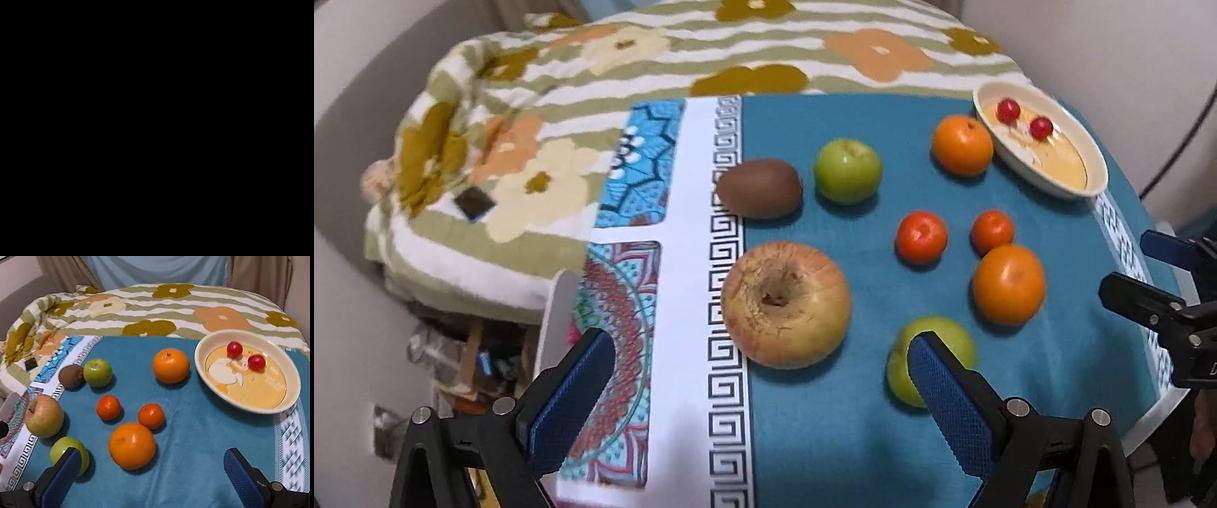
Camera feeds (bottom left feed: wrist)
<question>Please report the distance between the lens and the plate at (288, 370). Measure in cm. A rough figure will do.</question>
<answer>24</answer>
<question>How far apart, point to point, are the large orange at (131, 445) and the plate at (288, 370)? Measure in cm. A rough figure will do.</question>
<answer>30</answer>
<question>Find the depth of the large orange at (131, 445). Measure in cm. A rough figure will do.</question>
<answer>18</answer>
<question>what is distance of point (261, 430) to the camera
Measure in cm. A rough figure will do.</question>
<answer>21</answer>
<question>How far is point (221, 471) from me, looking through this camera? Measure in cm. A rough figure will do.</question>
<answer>18</answer>
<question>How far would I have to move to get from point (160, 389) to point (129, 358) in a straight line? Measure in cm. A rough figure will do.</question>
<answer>11</answer>
